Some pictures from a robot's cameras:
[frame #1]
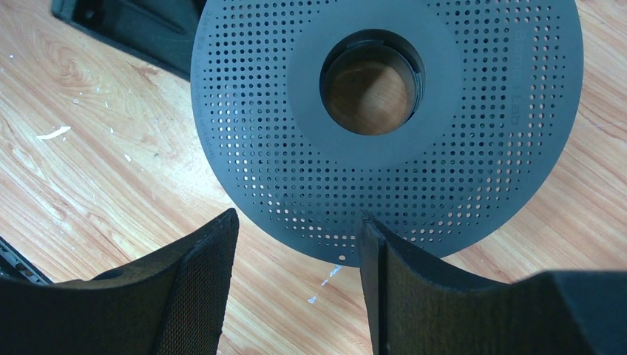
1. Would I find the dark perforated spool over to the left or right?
right
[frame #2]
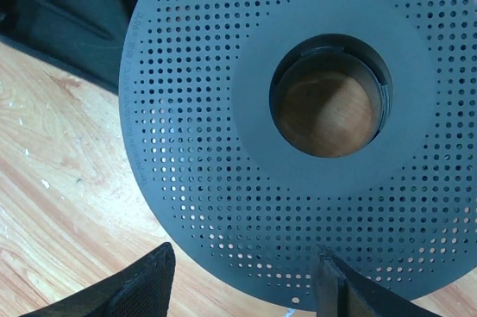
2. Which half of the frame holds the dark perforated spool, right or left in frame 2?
right
